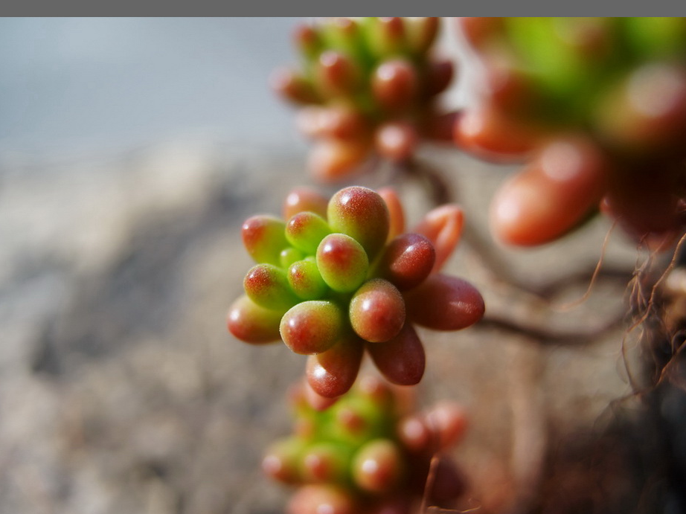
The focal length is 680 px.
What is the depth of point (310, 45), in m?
0.12
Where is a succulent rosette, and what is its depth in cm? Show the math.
Location: (351, 285)
Edge pixels: (243, 283), (474, 287)
Apparent span = sqrt((474 - 243)^2 + (287 - 283)^2) = 231 px
Real span: about 2.8 cm
Distance = focal length * real span / apparent span = 680 * 2.8 / 231 = 8.2 cm
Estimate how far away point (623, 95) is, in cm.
6.8
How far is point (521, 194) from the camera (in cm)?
7.4
